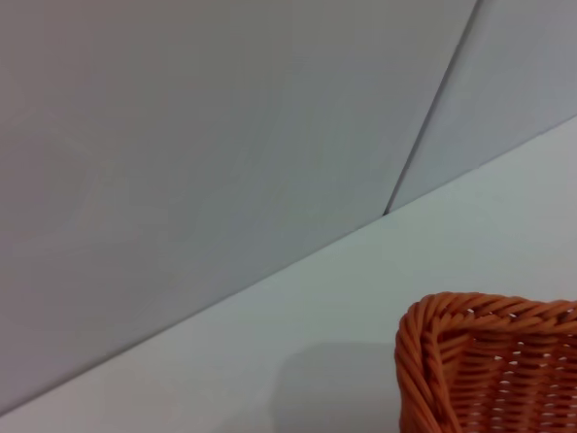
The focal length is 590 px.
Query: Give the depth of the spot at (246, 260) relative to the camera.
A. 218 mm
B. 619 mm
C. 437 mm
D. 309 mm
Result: D
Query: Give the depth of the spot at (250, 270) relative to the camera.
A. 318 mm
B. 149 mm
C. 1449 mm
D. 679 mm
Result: A
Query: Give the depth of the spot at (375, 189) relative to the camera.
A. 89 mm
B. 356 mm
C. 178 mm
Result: B
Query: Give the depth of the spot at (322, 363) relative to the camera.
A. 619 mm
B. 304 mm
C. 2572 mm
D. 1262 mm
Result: B
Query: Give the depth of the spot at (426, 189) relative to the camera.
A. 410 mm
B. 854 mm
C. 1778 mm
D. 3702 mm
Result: A
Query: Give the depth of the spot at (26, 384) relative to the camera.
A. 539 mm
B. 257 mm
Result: B
